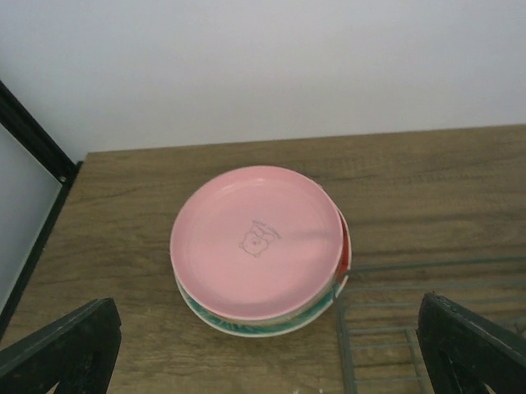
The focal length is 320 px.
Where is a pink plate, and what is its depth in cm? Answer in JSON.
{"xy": [256, 241], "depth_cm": 39.1}
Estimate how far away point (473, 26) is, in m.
0.38
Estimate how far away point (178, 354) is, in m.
0.35
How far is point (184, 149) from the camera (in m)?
0.54
